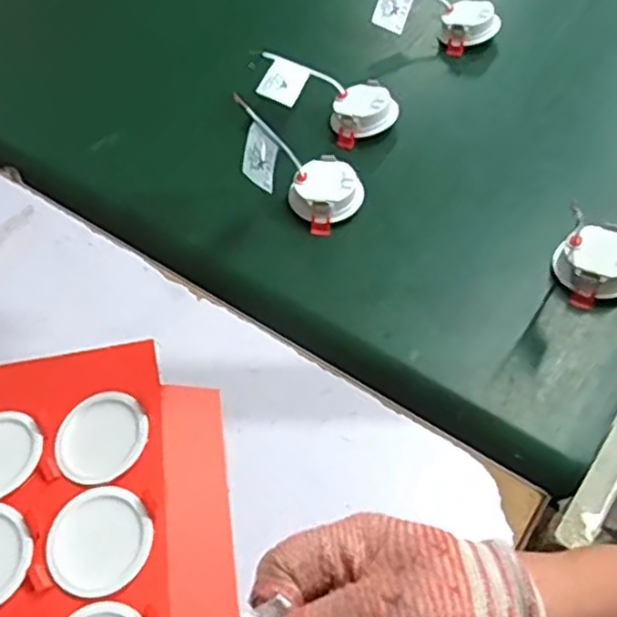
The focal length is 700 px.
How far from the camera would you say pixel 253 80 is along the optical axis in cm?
75.8

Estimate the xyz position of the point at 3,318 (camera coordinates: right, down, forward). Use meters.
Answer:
(-0.283, 0.009, 0.642)

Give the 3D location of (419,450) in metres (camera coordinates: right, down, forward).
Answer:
(0.086, 0.110, 0.549)

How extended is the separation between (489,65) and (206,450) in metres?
0.583

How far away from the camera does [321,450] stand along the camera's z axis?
554 mm

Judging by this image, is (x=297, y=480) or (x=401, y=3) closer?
(x=297, y=480)

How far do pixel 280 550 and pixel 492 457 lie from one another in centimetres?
28.7

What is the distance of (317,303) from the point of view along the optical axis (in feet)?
2.102

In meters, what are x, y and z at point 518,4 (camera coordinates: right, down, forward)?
(0.264, -0.383, 0.872)

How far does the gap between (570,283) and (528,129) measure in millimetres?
245

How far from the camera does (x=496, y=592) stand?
0.283m

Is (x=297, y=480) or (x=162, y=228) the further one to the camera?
(x=162, y=228)

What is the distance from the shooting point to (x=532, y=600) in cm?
28.1

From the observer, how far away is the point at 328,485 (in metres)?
0.538

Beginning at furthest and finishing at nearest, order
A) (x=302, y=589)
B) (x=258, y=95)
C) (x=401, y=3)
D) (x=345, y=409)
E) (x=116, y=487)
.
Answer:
(x=401, y=3) > (x=258, y=95) > (x=345, y=409) > (x=116, y=487) > (x=302, y=589)

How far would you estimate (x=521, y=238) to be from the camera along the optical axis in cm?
67.4

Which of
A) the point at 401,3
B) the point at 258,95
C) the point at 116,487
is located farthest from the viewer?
the point at 401,3

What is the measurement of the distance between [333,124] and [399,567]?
1.810ft

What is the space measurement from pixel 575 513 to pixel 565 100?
488mm

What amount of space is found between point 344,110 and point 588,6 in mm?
408

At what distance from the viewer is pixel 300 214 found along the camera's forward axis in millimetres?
680

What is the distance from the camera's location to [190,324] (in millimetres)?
621

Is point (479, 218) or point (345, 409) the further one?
point (479, 218)
